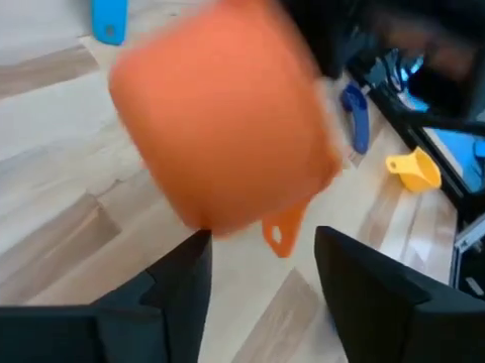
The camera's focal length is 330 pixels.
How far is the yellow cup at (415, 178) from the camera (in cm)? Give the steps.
Real size ≈ 7.0 cm
Edge pixels: (408, 154), (420, 192)
Size in the image = sqrt((420 - 408)^2 + (192 - 154)^2) = 40 px
Distance from the camera = focal length * real size / size in the image = 330 * 7.0 / 40 = 57.8 cm
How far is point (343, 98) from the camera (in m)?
0.580
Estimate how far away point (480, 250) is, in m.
0.663
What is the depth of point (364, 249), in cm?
8.6
